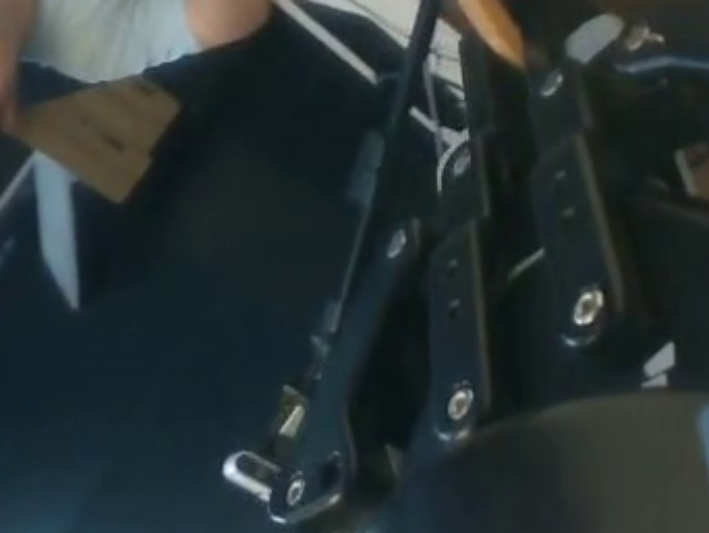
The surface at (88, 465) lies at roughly 2.95 metres from the camera.
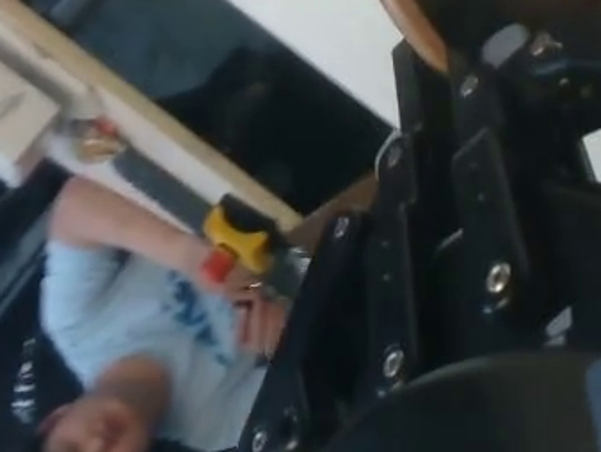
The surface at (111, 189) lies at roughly 1.76 metres from the camera.
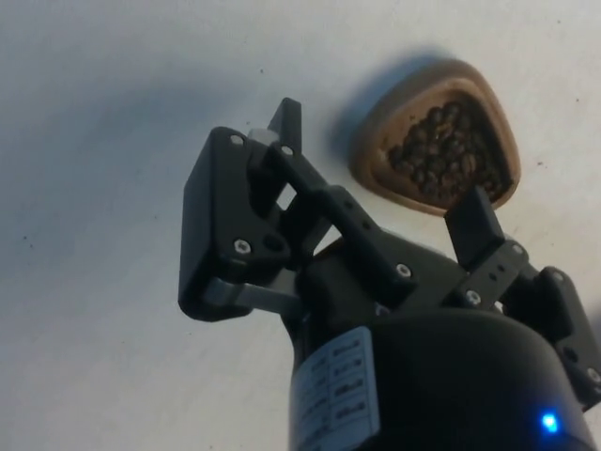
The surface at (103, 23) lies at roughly 0.26 metres from the camera.
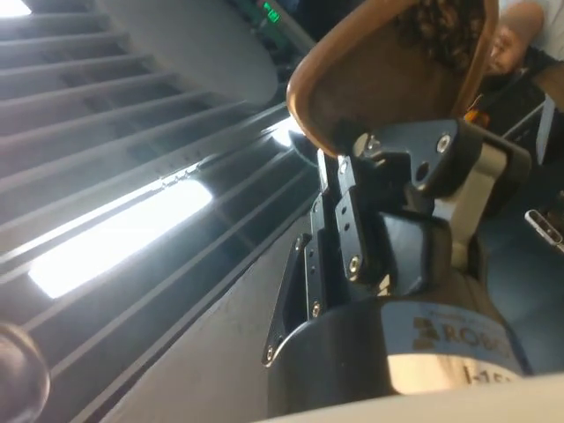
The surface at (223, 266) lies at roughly 2.69 metres from the camera.
